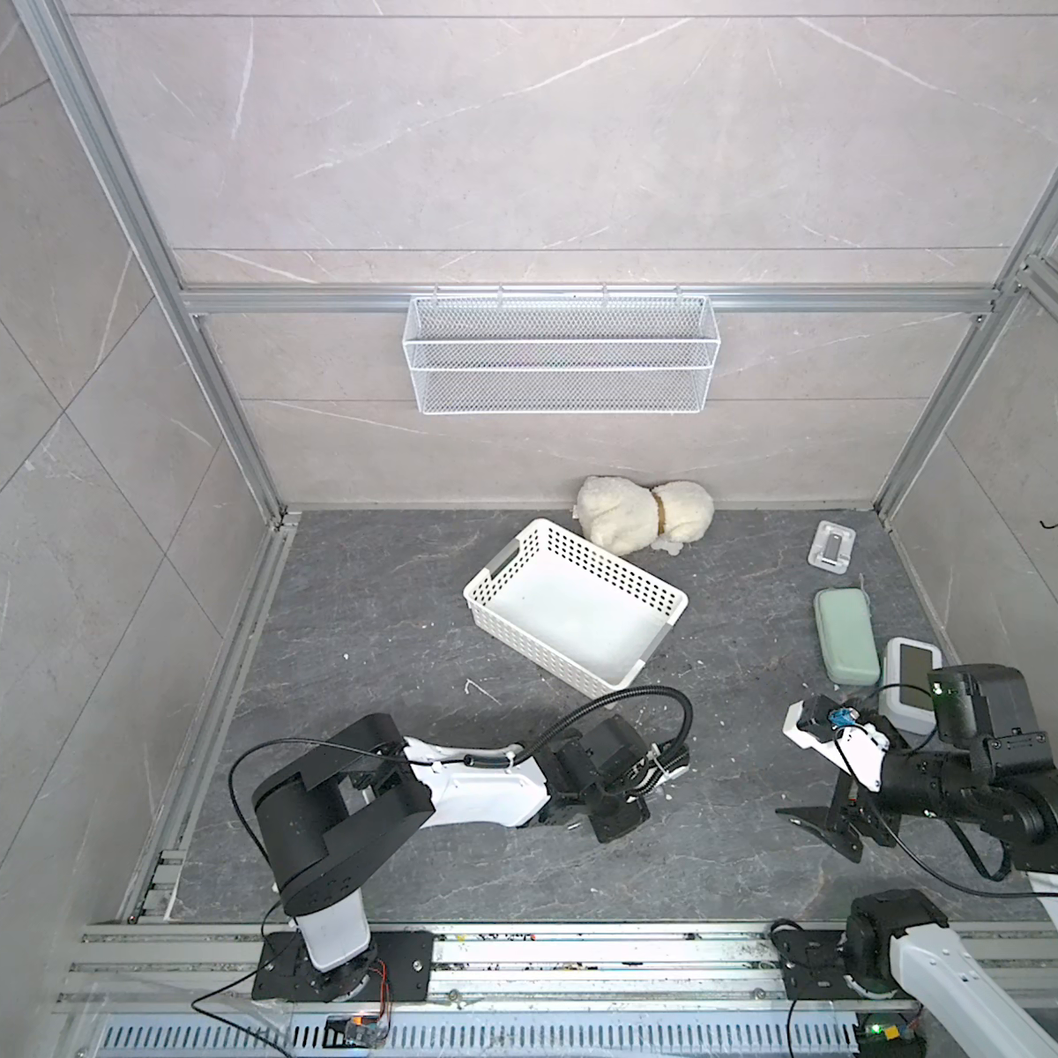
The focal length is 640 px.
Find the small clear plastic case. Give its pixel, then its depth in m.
(833, 541), 1.159 m
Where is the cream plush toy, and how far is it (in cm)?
(622, 516), 108.8 cm
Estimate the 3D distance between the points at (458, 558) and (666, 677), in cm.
42.3
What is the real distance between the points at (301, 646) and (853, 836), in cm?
83.1
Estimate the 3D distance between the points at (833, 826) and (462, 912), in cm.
46.9
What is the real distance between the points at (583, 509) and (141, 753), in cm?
74.9
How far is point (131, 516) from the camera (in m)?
0.86
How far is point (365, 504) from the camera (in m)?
1.26
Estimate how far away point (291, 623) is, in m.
1.07
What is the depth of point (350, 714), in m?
0.97
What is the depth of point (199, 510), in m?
1.02
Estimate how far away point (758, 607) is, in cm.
108.9
